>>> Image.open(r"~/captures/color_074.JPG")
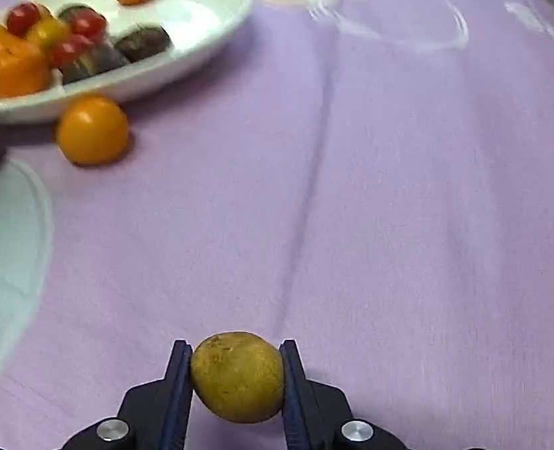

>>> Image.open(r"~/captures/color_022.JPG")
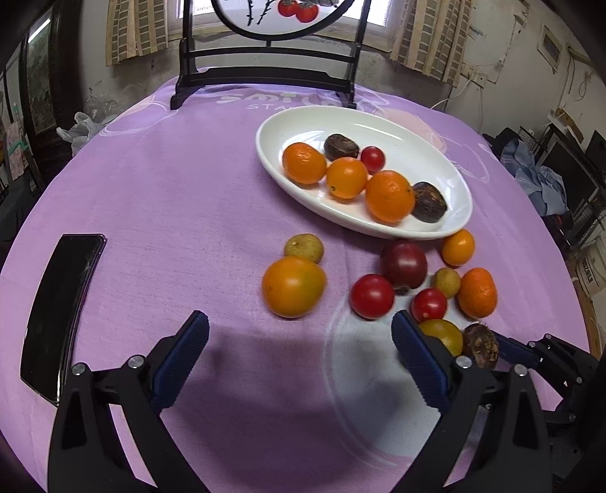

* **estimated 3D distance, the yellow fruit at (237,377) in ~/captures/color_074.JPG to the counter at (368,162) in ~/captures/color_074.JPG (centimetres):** 14.3
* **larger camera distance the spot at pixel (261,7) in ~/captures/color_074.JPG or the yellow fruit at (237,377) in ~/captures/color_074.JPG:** spot at pixel (261,7) in ~/captures/color_074.JPG
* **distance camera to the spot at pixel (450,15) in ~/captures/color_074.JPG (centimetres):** 33.4
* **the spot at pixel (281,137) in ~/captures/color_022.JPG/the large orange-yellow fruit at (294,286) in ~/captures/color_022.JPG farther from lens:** spot at pixel (281,137) in ~/captures/color_022.JPG
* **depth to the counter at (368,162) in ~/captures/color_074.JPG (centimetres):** 20.9
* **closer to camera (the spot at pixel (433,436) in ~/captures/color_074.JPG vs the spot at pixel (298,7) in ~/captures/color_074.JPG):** spot at pixel (433,436) in ~/captures/color_074.JPG
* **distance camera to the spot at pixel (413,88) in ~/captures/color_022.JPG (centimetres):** 83.6
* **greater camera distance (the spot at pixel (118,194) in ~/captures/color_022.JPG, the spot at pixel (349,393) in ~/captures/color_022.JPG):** spot at pixel (118,194) in ~/captures/color_022.JPG
